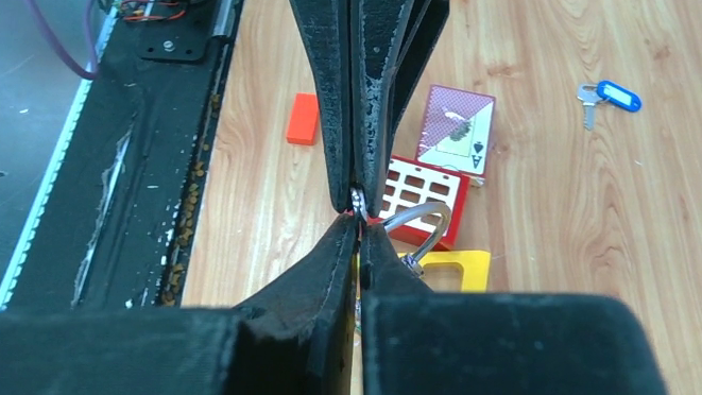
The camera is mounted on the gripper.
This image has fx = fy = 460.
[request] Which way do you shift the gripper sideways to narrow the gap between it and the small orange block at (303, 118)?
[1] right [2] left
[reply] 2
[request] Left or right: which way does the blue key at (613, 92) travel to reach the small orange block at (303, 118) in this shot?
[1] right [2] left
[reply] 2
